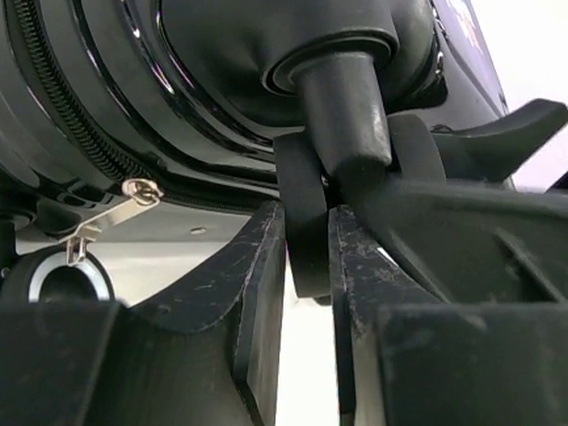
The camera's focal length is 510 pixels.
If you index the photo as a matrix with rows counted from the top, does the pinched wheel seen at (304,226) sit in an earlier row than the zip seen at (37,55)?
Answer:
no
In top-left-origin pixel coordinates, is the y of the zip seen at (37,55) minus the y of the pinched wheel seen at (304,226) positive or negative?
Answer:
negative
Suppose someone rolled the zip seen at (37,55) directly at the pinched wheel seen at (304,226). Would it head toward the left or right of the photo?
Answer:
right
